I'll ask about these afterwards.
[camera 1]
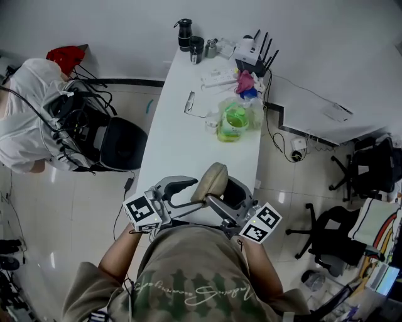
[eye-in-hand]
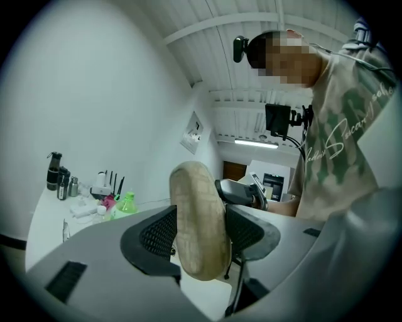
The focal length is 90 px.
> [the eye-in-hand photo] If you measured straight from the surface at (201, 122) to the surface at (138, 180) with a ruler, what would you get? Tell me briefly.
roughly 140.0 centimeters
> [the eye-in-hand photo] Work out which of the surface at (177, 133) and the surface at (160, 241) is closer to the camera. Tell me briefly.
The surface at (160, 241) is closer.
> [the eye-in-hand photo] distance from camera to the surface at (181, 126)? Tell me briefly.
Somewhere near 131.6 centimeters.
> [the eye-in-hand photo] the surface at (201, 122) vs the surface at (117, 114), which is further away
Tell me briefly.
The surface at (201, 122), it's more distant.
